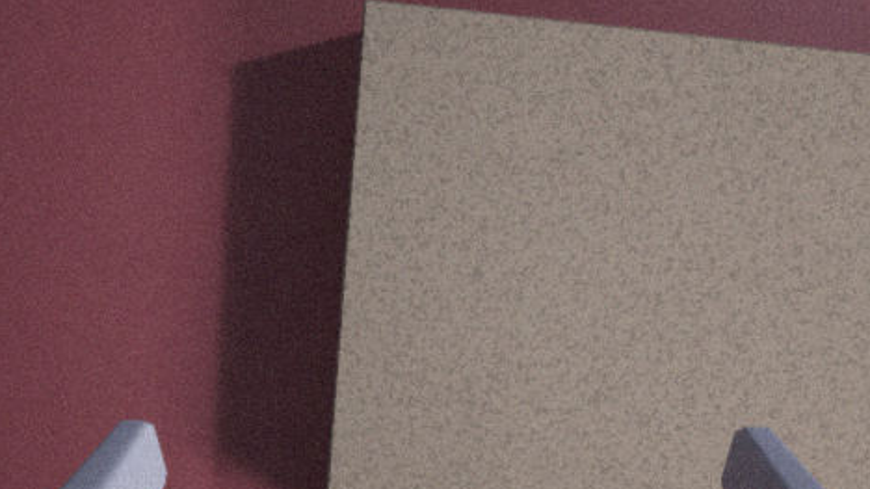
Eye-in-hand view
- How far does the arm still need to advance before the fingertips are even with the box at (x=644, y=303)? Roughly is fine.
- Estimated 8cm.
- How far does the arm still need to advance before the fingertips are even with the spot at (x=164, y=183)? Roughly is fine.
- Estimated 11cm.
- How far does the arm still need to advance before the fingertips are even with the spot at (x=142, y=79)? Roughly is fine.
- Estimated 13cm.
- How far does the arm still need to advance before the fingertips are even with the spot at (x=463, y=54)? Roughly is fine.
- Estimated 10cm.
